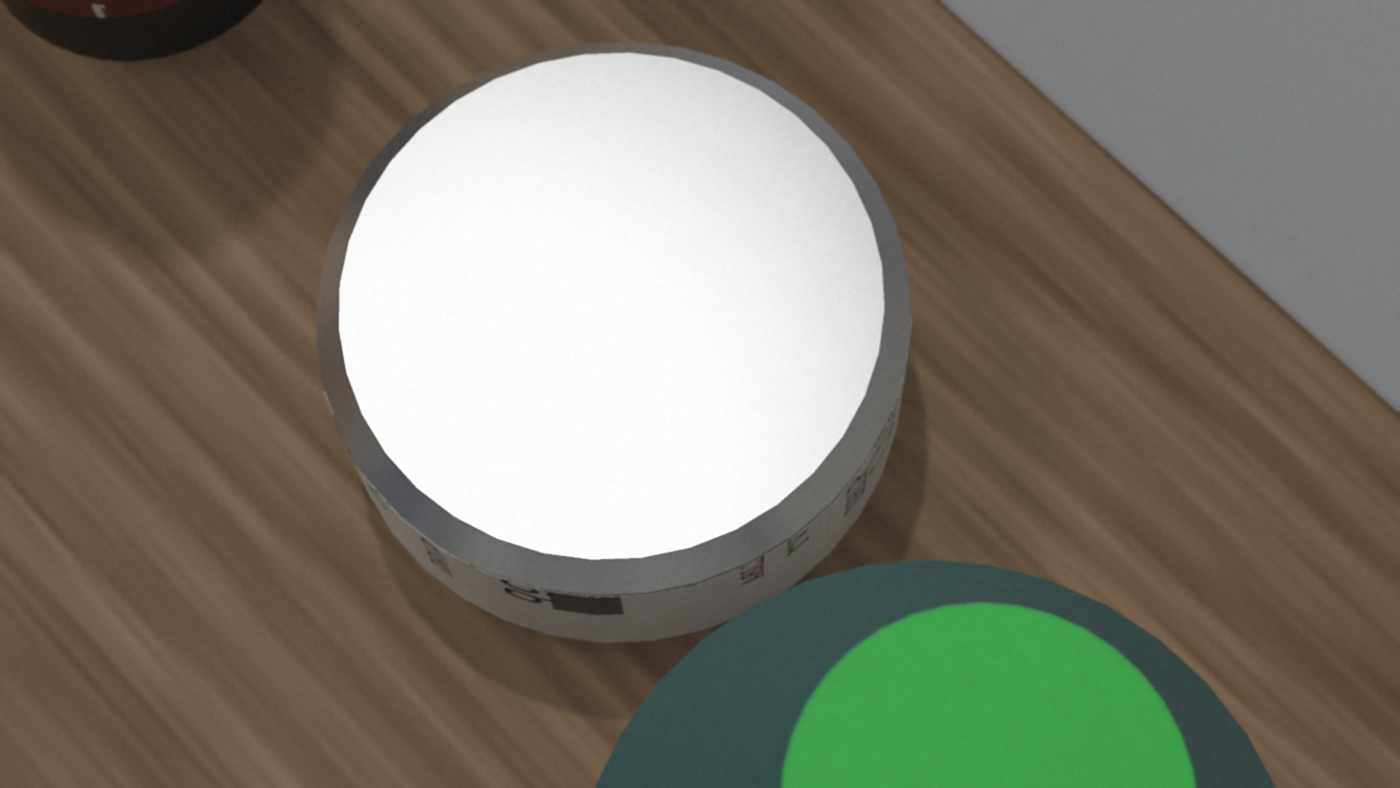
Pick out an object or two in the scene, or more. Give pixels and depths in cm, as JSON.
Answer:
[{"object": "can", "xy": [616, 339], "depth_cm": 35.1}]

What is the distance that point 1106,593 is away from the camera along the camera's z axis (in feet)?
1.223

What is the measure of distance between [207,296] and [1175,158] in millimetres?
942

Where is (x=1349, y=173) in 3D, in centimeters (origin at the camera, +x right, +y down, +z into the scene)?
(32.9, -11.2, 126.7)

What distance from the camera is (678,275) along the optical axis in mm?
354

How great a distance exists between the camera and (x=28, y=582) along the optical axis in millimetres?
377

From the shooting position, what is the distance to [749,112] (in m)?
0.362

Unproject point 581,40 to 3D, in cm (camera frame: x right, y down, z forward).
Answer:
(-1.9, -5.7, 40.6)

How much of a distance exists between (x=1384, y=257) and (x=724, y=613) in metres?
0.956

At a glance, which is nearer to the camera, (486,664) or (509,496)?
(509,496)

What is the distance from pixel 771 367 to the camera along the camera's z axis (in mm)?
349

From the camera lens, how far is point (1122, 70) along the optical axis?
129.0 centimetres

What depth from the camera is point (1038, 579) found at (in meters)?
0.242

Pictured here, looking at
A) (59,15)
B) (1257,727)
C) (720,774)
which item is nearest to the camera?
(720,774)

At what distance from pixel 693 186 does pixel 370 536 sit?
0.242ft

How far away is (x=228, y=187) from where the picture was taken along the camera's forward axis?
0.399 meters

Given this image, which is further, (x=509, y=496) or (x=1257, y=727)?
(x=1257, y=727)

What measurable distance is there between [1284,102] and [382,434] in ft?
3.307
